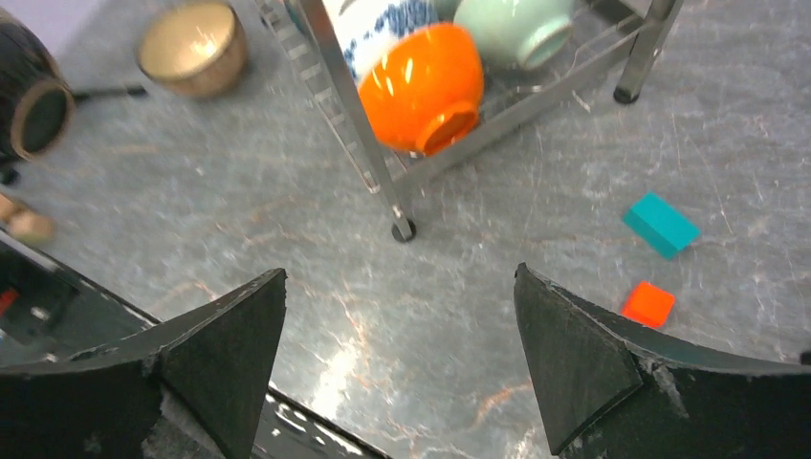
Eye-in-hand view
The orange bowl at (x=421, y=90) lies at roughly 30.0cm from the camera.
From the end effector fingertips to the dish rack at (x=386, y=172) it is 14.9cm.
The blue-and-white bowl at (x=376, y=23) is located 25.2cm from the end effector's fingertips.
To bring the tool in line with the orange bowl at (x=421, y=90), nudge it right.
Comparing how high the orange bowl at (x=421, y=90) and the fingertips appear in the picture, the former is higher.
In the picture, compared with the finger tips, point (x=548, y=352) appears lower.
